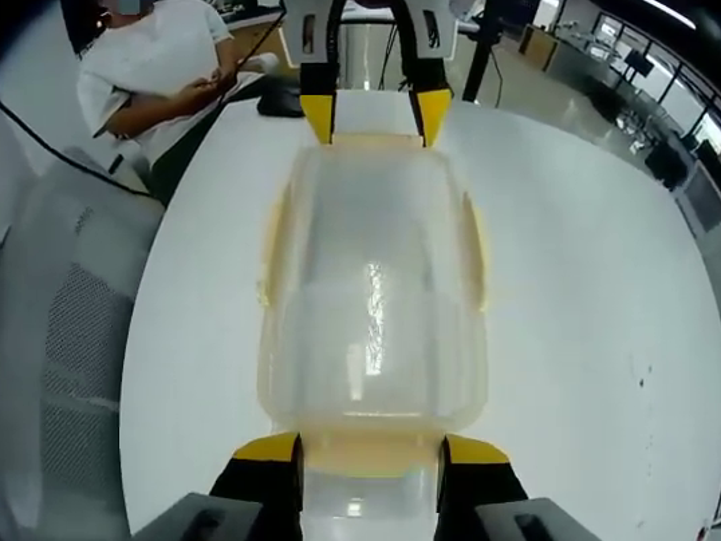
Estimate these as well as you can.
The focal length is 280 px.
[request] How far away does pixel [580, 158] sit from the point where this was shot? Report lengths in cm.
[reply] Approx. 37.9 centimetres
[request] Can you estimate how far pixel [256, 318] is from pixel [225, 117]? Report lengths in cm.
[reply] Approx. 37.6 centimetres
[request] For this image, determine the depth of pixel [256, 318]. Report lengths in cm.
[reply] Approx. 22.6 centimetres
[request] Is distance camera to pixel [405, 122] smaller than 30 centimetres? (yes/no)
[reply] No
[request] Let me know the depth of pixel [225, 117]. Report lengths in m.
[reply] Approx. 0.392 metres
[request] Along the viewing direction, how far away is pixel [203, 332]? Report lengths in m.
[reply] Approx. 0.218 metres
